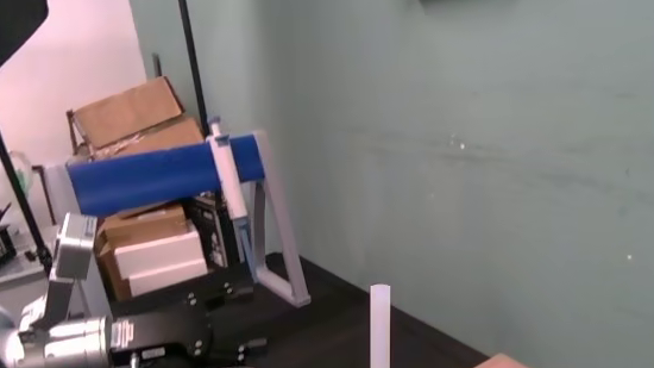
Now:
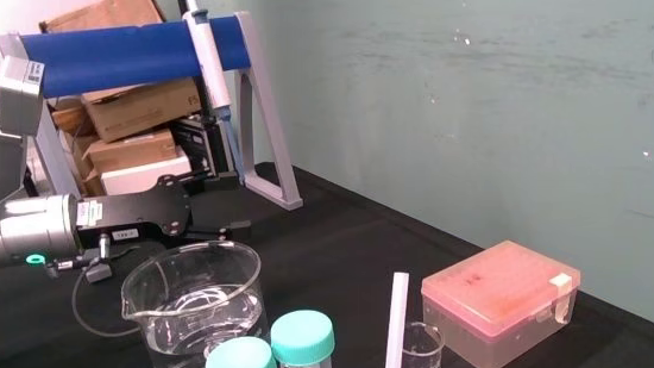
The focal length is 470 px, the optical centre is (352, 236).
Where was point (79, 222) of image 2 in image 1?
[113, 343]
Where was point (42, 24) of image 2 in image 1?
[69, 112]
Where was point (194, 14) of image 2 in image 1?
[217, 139]
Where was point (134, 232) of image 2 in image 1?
[162, 351]
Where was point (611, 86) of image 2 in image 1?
[594, 195]
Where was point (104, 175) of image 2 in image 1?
[117, 250]
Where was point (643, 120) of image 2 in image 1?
[625, 227]
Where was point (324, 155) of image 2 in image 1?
[329, 236]
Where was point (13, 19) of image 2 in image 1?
[41, 103]
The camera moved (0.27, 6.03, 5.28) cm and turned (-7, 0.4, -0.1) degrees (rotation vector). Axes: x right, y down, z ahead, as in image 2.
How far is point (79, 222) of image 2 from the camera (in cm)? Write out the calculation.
In image 1: (113, 343)
Lens distortion: small
With the camera's turn undone = (113, 343) rotated by (7, -0.4, 0.1) degrees = (114, 284)
Disparity in y = 284 − 222 = 62 px
Pixels from centre = 284 − 236 = 48 px
Depth = (focal length × move down − pixels from centre × move ahead) ÷ disparity = (470 × 6.03 − 48 × 5.28) ÷ 62 = (2834.1 − 253.44) ÷ 62 = 2580.66 ÷ 62 = 41.6 cm
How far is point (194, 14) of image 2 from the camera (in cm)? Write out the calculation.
In image 1: (217, 139)
Lens distortion: small
With the camera's turn undone = (217, 139) rotated by (7, -0.4, 0.1) degrees = (209, 77)
Disparity in y = 77 − 14 = 63 px
Pixels from centre = 77 − 236 = -159 px
Depth = (focal length × move down − pixels from centre × move ahead) ÷ disparity = (470 × 6.03 − (-159) × 5.28) ÷ 63 = (2834.1 − (-839.52)) ÷ 63 = 3673.62 ÷ 63 = 58.3 cm
